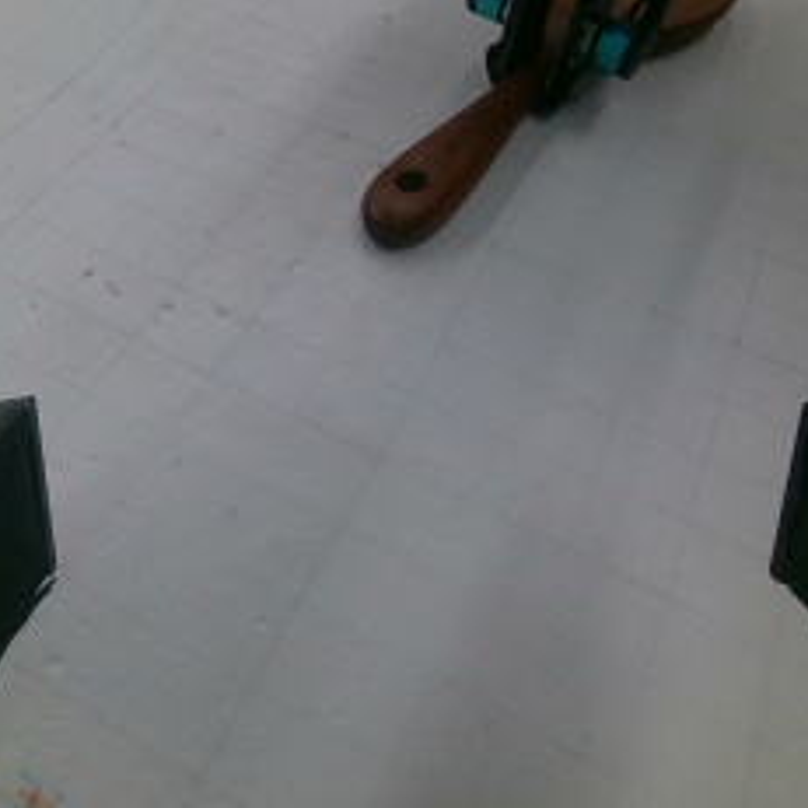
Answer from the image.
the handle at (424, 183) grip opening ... 0.7in.
